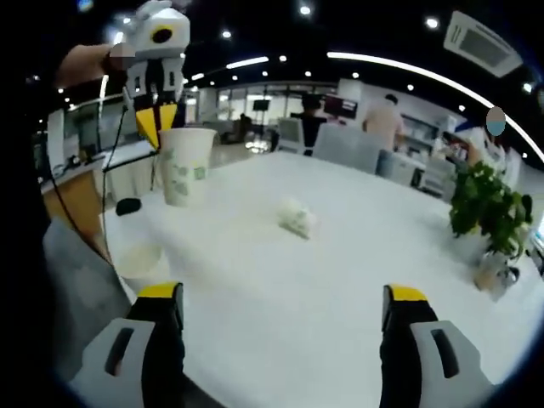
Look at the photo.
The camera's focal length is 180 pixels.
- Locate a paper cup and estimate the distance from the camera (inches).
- (186,167), 6.3 inches
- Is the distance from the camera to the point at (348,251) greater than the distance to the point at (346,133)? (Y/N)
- N
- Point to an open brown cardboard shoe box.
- I can't answer that: there isn't an open brown cardboard shoe box in the photo.
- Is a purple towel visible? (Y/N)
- N
